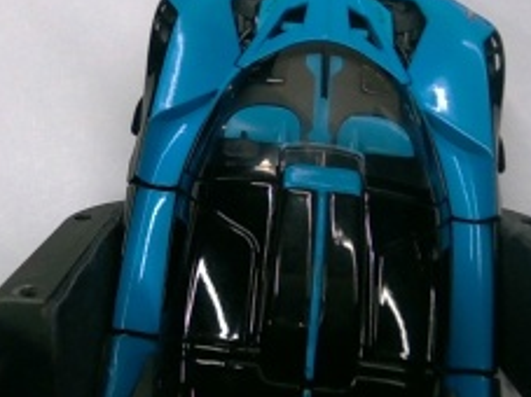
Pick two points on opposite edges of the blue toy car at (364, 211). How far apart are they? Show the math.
Physical size: about 5.7 cm
Endpoints: (127, 211), (497, 211)
Apparent size = 497 - 127 = 370 px
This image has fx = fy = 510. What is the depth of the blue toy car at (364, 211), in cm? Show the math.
Depth = focal length * physical size / apparent size = 510 * 5.7 / 370 = 7.9 cm
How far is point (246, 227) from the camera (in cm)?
7.7
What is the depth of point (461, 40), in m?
0.083
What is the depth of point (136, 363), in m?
0.075
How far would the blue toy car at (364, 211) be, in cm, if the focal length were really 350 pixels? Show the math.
Depth = focal length * physical size / apparent size = 350 * 5.7 / 370 = 5.4 cm
